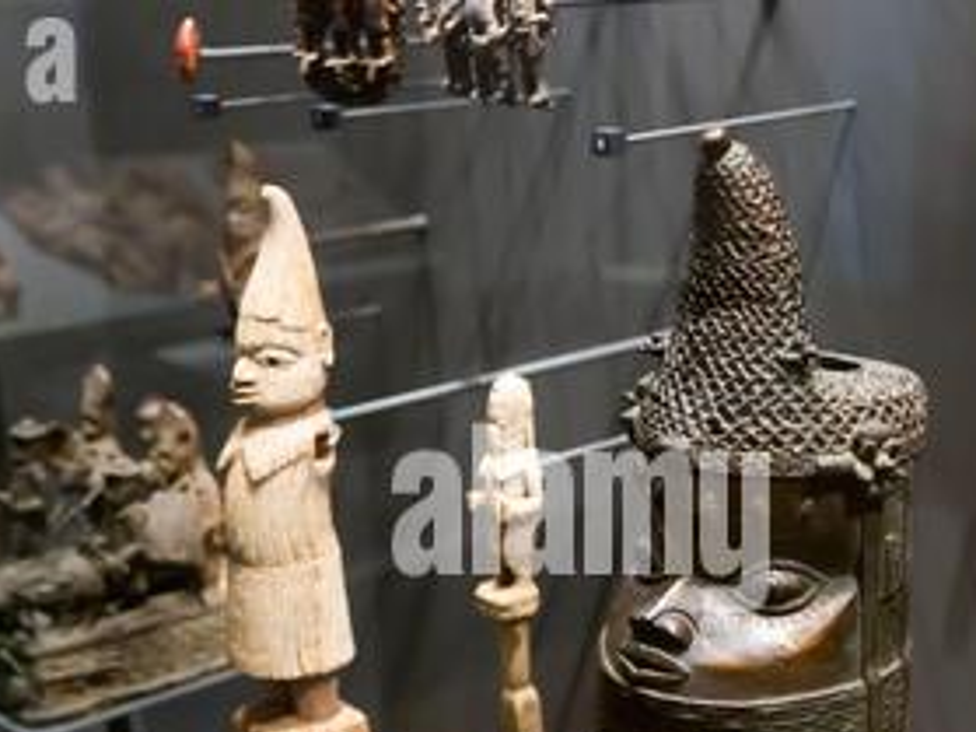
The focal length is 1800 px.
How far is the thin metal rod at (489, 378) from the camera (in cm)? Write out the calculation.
Opposite edges: (333, 415), (656, 338)
Real size ~ 38.7 cm
Size in the image = sqrt((656 - 333)**2 + (415 - 338)**2) = 332 px
Distance from the camera = focal length * real size / size in the image = 1800 * 38.7 / 332 = 209.8 cm
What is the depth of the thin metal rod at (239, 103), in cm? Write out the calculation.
Opposite edges: (190, 103), (312, 103)
Real size ~ 13.1 cm
Size in the image = 312 - 190 = 122 px
Distance from the camera = focal length * real size / size in the image = 1800 * 13.1 / 122 = 193.3 cm
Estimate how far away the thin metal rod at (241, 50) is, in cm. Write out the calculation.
Opposite edges: (202, 53), (294, 49)
Real size ~ 10.0 cm
Size in the image = sqrt((294 - 202)**2 + (53 - 49)**2) = 92 px
Distance from the camera = focal length * real size / size in the image = 1800 * 10.0 / 92 = 195.7 cm
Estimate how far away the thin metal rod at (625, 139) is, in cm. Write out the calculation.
Opposite edges: (589, 142), (851, 113)
Real size ~ 27.6 cm
Size in the image = sqrt((851 - 589)**2 + (142 - 113)**2) = 264 px
Distance from the camera = focal length * real size / size in the image = 1800 * 27.6 / 264 = 188.2 cm
